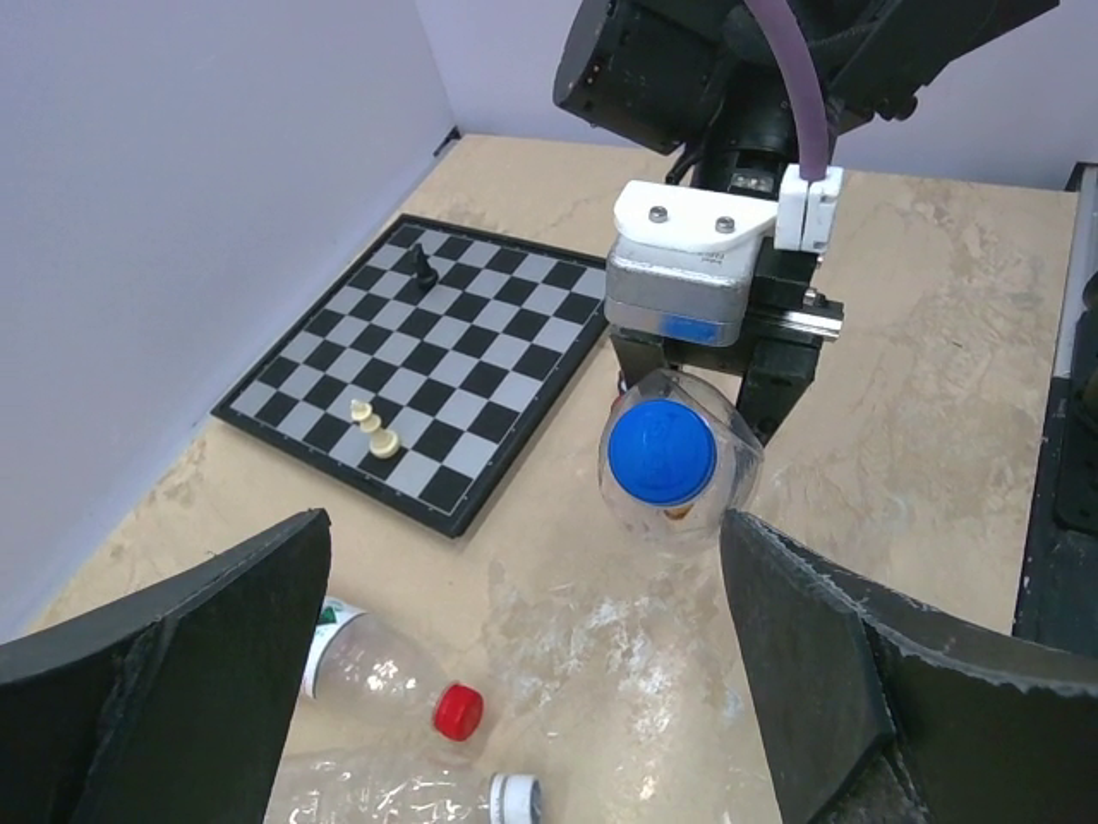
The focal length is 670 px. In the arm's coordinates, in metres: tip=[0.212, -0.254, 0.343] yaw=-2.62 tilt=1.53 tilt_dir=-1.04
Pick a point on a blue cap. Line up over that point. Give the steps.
Blue cap: pixel (661, 454)
Spot straight below the gripper: (670, 798)
Offset right in the image ~ 0.031 m
Offset up in the image ~ 0.035 m
Image right, in the arm's axes = (cos(yaw), sin(yaw)) = (cos(-2.62), sin(-2.62)) = (-0.867, -0.498)
Image up, in the arm's axes = (-sin(yaw), cos(yaw)) = (0.498, -0.867)
Move = offset right * image right + offset up * image up = 0.031 * (-0.867, -0.498) + 0.035 * (0.498, -0.867) = (-0.009, -0.046) m
New position = tip + move = (0.212, -0.254) + (-0.009, -0.046) = (0.203, -0.300) m
Length of the move = sqrt((-0.009)**2 + (-0.046)**2) = 0.047 m
Lined up before the move (within 0.02 m)? 0.047 >= 0.02, so no
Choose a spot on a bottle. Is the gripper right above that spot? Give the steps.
Bottle: pixel (368, 670)
Spot straight below the gripper: (670, 798)
Offset right in the image ~ -0.182 m
Offset up in the image ~ 0.073 m
Image right, in the arm's axes = (cos(yaw), sin(yaw)) = (cos(-2.62), sin(-2.62)) = (-0.867, -0.498)
Image up, in the arm's axes = (-sin(yaw), cos(yaw)) = (0.498, -0.867)
Move = offset right * image right + offset up * image up = -0.182 * (-0.867, -0.498) + 0.073 * (0.498, -0.867) = (0.194, 0.027) m
New position = tip + move = (0.212, -0.254) + (0.194, 0.027) = (0.406, -0.227) m
Length of the move = sqrt(0.194**2 + 0.027**2) = 0.196 m
Lined up (within 0.02 m)? 0.196 >= 0.02, so no
